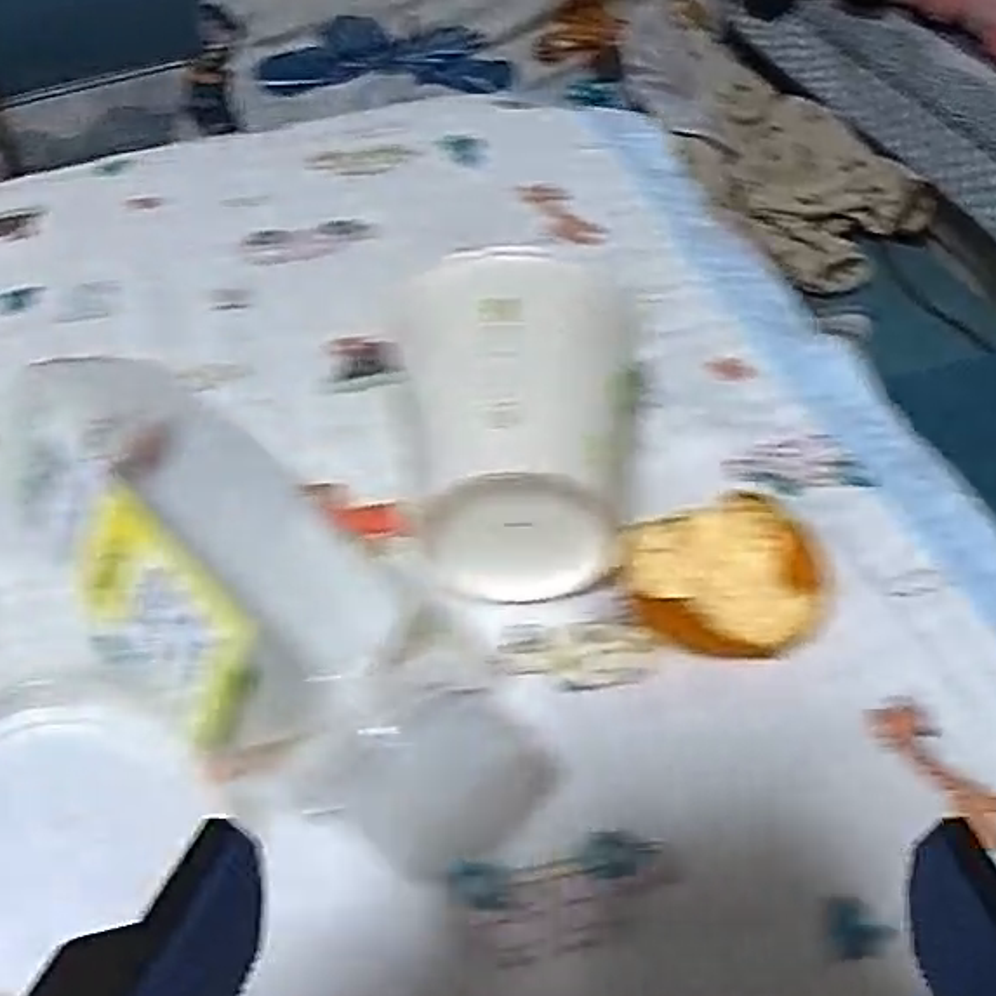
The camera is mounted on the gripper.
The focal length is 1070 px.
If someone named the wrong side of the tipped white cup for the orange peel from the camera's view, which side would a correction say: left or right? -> right
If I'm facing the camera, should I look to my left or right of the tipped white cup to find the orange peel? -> left
